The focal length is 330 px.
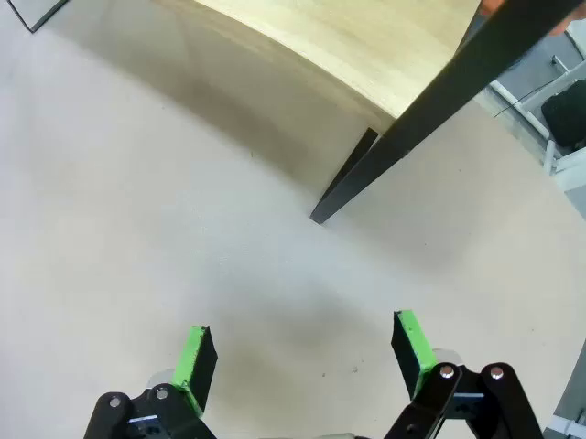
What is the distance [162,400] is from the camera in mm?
91

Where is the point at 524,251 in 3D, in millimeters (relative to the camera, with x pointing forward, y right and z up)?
(286, 241, -26)

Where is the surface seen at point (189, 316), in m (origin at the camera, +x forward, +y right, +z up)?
(0.232, -0.078, -0.068)

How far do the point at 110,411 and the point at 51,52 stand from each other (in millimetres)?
350

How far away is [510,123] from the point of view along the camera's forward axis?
1339 mm

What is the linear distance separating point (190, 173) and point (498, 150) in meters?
0.306

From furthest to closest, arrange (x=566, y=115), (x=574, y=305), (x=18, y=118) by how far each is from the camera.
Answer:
(x=566, y=115)
(x=574, y=305)
(x=18, y=118)

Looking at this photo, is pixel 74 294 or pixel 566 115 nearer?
pixel 74 294

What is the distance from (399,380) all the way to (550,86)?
1.550 metres

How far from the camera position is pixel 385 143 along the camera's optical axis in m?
0.121

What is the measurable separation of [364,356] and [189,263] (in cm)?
15.5

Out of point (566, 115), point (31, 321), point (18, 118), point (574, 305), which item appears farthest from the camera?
point (566, 115)

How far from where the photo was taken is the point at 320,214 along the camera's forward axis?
0.791ft

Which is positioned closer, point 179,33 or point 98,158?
point 98,158

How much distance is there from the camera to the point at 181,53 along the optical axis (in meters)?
0.263

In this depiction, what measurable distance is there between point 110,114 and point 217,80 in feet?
0.325

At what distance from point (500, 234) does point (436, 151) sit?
10.6 cm

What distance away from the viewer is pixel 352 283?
0.254 metres

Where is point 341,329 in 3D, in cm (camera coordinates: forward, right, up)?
(24.7, 3.7, -8.1)

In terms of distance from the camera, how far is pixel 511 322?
0.271 meters

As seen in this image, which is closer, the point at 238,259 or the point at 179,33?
the point at 238,259

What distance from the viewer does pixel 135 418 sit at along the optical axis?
0.085 metres

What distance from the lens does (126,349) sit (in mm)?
220
